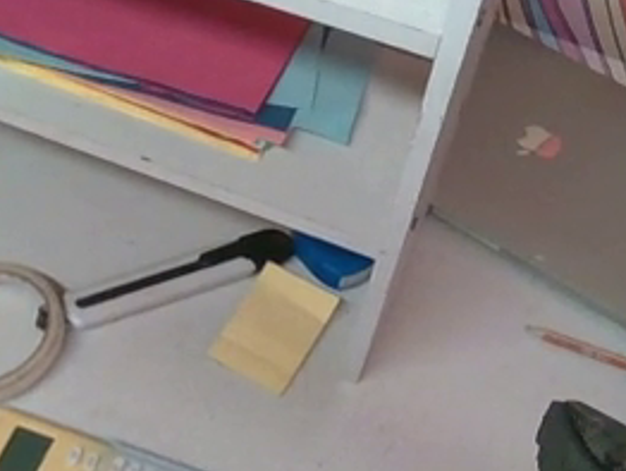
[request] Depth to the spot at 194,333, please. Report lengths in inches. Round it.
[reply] 22 inches
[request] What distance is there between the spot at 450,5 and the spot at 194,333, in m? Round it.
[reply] 0.27 metres
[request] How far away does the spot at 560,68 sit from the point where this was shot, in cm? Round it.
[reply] 76 centimetres
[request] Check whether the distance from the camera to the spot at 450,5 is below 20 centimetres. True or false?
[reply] false
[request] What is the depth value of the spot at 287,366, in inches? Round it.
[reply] 22 inches
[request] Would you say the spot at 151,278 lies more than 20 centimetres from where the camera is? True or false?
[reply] true
